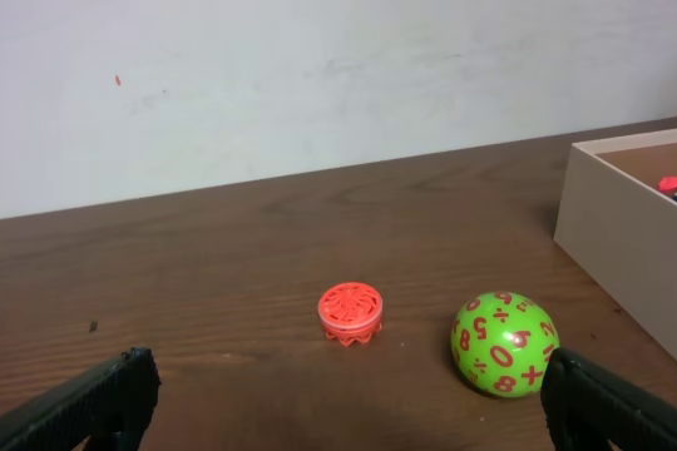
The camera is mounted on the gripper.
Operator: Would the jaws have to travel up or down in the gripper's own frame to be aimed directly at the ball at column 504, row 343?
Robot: down
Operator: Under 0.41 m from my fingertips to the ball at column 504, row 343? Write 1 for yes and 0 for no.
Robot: 1
